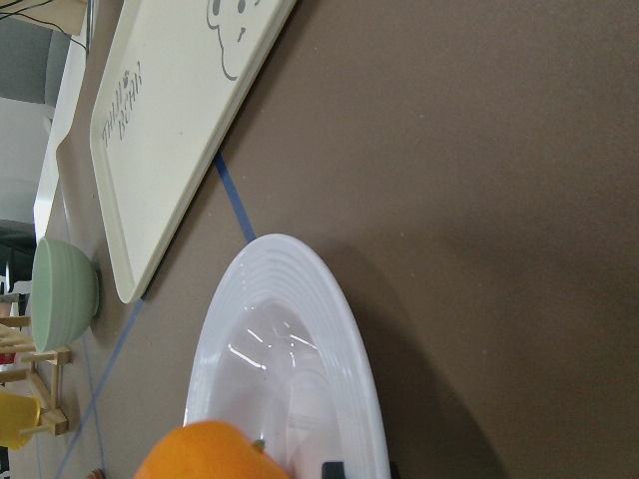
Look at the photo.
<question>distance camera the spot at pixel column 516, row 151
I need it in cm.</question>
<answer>It's 16 centimeters away.</answer>
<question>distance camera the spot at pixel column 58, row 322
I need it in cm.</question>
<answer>It's 50 centimeters away.</answer>
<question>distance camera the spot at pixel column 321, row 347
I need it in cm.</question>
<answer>It's 16 centimeters away.</answer>
